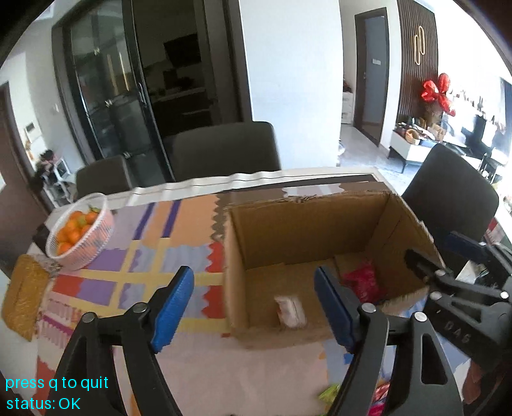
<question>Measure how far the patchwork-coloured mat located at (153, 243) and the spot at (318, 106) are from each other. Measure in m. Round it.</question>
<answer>1.21 metres</answer>
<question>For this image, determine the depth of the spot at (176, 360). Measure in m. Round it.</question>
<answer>0.23 metres</answer>
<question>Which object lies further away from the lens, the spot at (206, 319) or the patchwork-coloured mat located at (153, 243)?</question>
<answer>The patchwork-coloured mat located at (153, 243)</answer>
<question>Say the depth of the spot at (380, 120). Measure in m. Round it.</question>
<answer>2.34 metres</answer>
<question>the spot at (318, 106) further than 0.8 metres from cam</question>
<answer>Yes</answer>
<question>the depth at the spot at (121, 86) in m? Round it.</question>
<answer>0.97 metres</answer>
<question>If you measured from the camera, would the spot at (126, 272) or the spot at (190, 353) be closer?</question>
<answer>The spot at (190, 353)</answer>
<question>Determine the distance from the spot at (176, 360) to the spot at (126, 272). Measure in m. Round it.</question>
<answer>0.22 metres</answer>
